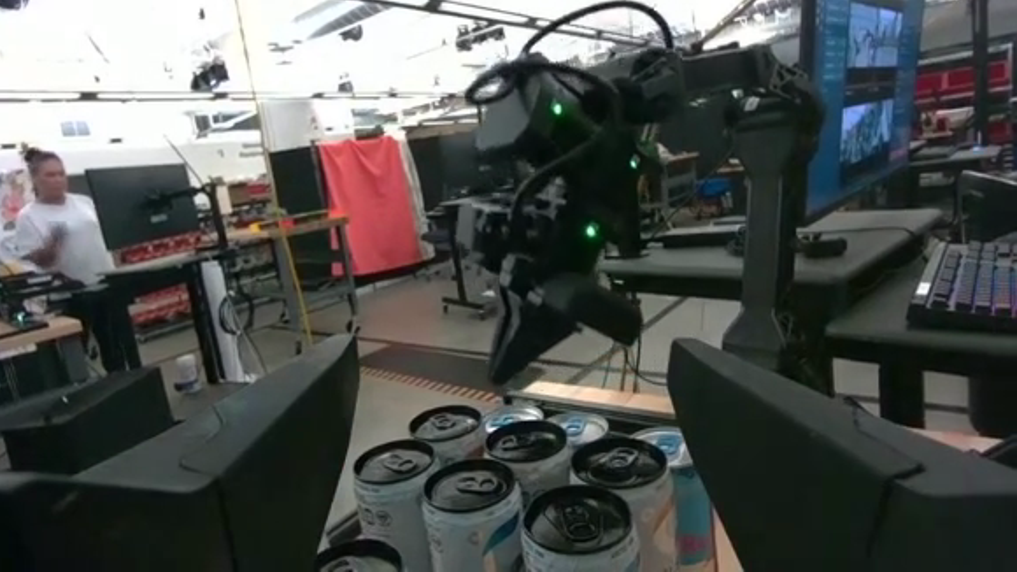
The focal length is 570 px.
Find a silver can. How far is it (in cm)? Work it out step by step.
Position in the image: (581, 530)
Edge pixels: (523, 529), (633, 529)
Apparent size = 633 - 523 = 110 px
Actual size ≈ 5.3 cm
Distance = focal length · actual size / apparent size = 570 · 5.3 / 110 = 27.5 cm
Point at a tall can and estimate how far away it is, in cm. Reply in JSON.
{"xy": [470, 495], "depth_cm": 31.8}
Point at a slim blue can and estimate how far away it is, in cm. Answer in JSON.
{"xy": [693, 544], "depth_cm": 35.5}
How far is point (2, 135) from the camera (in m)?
3.974
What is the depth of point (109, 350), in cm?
309.7
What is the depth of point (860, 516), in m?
0.062
